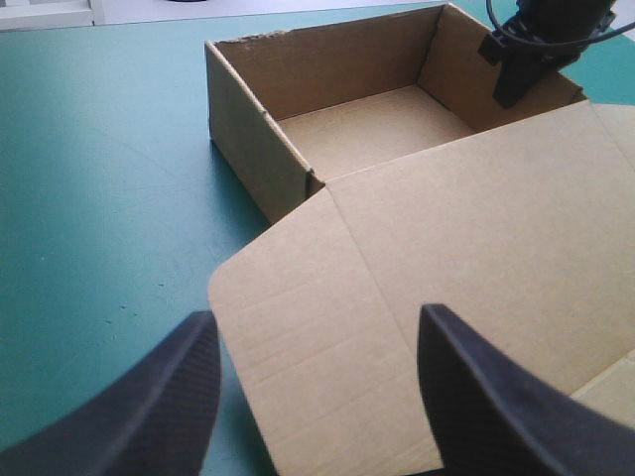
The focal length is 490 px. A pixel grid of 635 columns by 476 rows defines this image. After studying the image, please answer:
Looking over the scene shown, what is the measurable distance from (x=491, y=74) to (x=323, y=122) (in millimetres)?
171

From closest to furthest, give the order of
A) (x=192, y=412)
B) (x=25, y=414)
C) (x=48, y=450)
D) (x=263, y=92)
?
(x=48, y=450) < (x=192, y=412) < (x=25, y=414) < (x=263, y=92)

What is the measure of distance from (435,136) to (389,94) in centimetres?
7.8

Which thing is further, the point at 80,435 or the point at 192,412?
the point at 192,412

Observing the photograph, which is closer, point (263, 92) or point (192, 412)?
point (192, 412)

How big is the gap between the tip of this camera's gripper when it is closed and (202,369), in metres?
0.030

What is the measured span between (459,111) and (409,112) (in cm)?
5.5

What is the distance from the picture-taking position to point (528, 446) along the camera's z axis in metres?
0.063

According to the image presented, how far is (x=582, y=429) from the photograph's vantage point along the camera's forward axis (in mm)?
67

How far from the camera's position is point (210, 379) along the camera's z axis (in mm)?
109

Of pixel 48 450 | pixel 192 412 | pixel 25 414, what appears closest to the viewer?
pixel 48 450

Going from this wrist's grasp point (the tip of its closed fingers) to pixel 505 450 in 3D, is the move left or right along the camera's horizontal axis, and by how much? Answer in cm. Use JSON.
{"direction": "right", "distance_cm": 2.6}

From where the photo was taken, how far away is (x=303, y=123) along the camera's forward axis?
0.500 meters

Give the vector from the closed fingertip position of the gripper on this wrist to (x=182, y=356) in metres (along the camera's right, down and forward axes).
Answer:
(-0.026, -0.004, -0.027)

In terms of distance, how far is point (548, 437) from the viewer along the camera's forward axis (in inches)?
2.56

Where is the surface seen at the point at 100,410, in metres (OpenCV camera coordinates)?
(-0.033, 0.031, 0.077)

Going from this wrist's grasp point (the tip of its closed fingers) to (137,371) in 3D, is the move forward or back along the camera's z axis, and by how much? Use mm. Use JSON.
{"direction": "back", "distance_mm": 32}

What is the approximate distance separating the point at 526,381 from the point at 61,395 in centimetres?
26.6

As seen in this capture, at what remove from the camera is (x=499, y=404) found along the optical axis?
0.075 m

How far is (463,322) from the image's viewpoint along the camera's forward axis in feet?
0.335

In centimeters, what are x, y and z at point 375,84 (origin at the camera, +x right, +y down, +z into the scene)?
(6.7, -14.0, 53.4)

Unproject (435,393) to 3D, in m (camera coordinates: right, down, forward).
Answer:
(0.026, 0.038, 0.106)

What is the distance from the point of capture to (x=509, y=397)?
0.077 metres

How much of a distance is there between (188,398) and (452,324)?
5.6 centimetres

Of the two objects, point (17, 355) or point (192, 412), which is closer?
point (192, 412)

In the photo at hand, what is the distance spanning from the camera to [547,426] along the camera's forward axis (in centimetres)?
6.8

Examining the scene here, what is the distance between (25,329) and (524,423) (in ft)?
0.999
